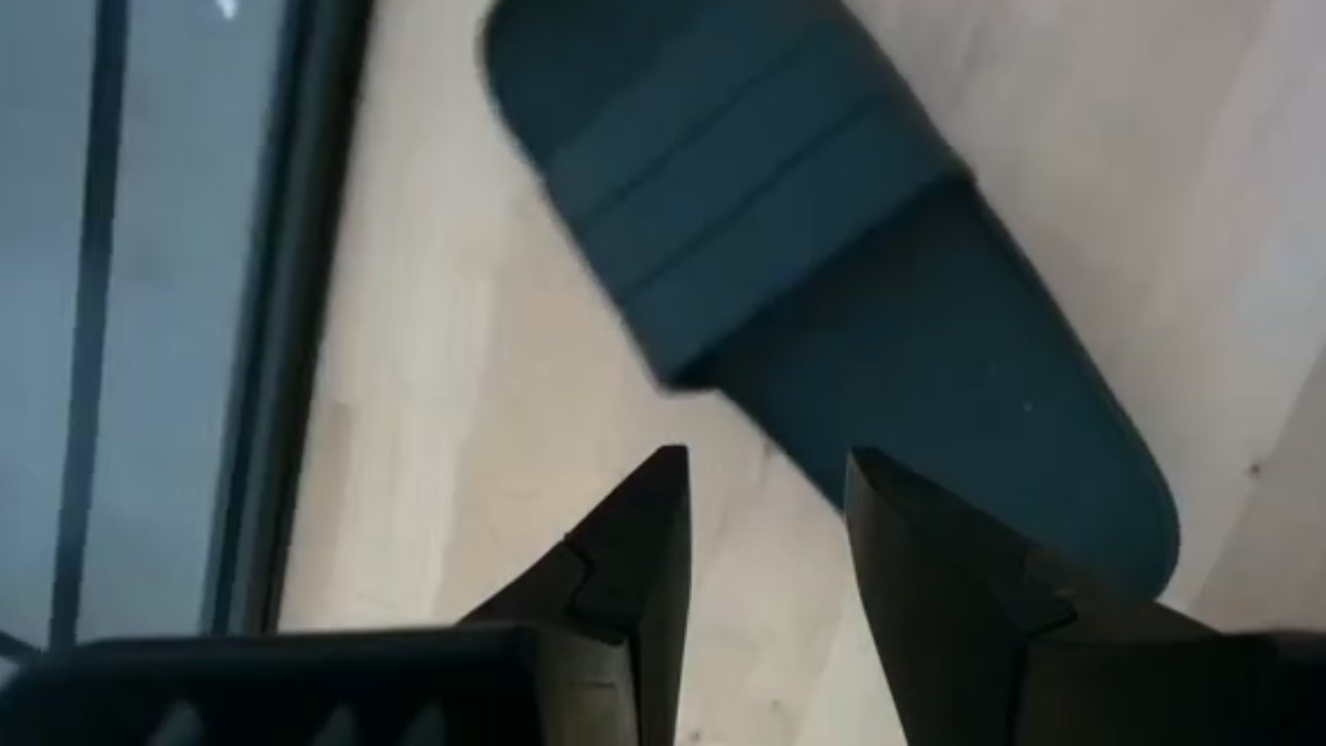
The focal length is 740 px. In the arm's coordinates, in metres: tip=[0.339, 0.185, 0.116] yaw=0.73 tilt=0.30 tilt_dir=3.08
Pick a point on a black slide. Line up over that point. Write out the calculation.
Black slide: pixel (856, 351)
Spot straight below the gripper: (814, 368)
Error right in the picture ≈ 0.011 m
Error up in the picture ≈ 0.005 m
Picture right, in the arm's axes = (cos(yaw), sin(yaw)) = (cos(0.73), sin(0.73)) = (0.745, 0.667)
Picture up, in the arm's axes = (-sin(yaw), cos(yaw)) = (-0.667, 0.745)
Move = error right × picture right + error up × picture up = 0.011 × (0.745, 0.667) + 0.005 × (-0.667, 0.745) = (0.005, 0.011) m
New position = tip + move = (0.339, 0.185) + (0.005, 0.011) = (0.344, 0.196) m
Length of the move = √(0.005² + 0.011²) = 0.012 m
Lined up already (within 0.02 m)? 0.012 < 0.02, so yes
